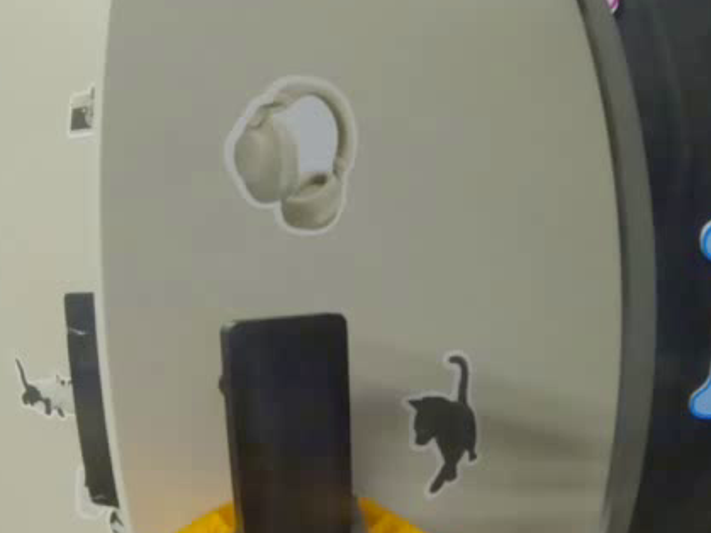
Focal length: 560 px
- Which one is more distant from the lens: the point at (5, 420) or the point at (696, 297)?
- the point at (696, 297)
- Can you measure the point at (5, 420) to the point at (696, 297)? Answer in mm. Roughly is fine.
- approximately 651 millimetres
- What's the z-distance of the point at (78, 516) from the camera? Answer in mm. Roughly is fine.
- approximately 141 millimetres
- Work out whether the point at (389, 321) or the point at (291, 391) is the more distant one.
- the point at (389, 321)
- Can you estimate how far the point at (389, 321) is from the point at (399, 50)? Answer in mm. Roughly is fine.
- approximately 89 millimetres
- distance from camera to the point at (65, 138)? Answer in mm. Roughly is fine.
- approximately 152 millimetres
